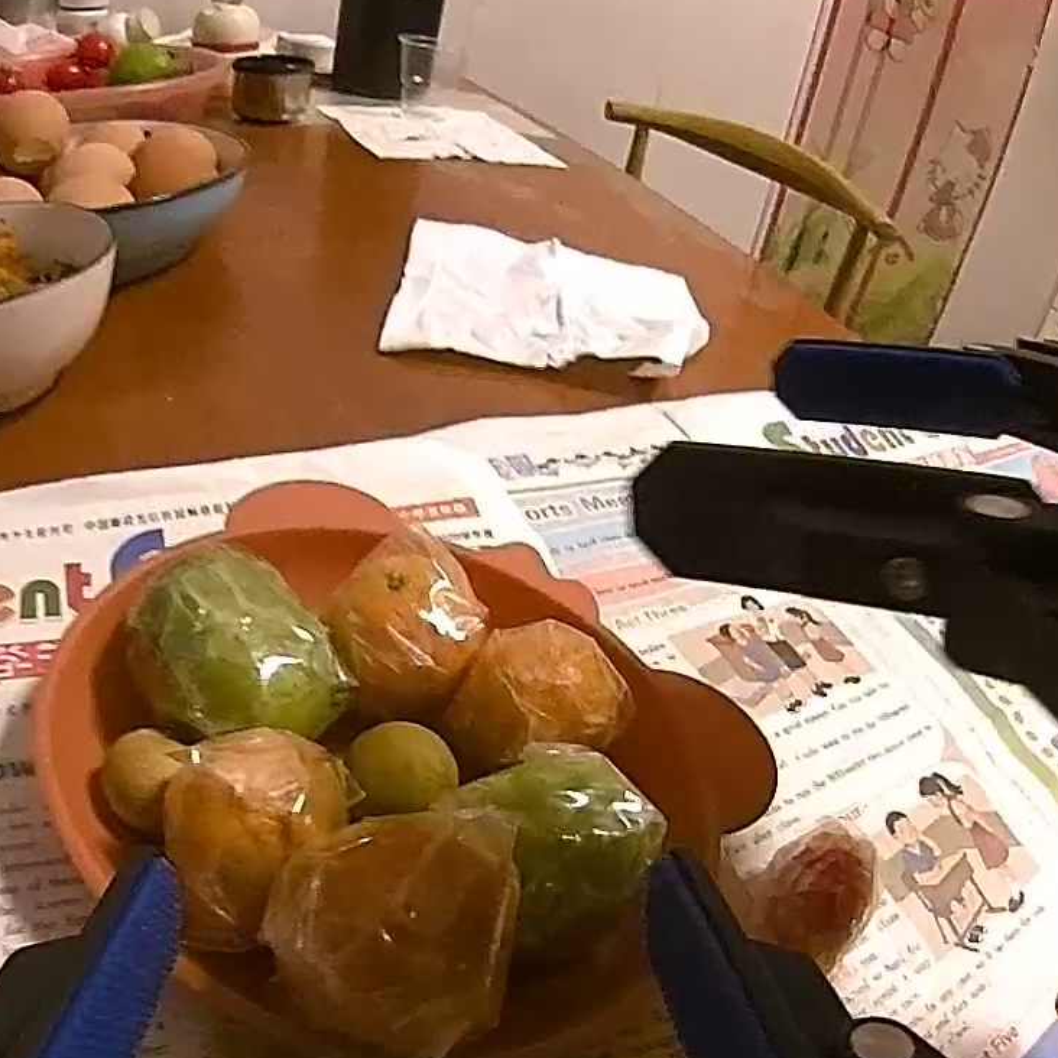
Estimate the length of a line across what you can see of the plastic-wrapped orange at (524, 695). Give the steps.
Physical size ~ 4.1 cm
Edges: (444, 712), (621, 675)
Size in pixels = sqrt((621 - 444)**2 + (712 - 675)**2) = 181 px
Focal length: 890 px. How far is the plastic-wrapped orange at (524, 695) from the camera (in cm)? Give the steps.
Depth = focal length * physical size / size in pixels = 890 * 4.1 / 181 = 20.2 cm
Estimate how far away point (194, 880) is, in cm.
15.5
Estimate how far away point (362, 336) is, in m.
0.374
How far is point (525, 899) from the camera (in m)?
0.158
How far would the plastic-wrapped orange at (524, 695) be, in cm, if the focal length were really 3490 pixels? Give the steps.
Depth = focal length * physical size / size in pixels = 3490 * 4.1 / 181 = 79.1 cm
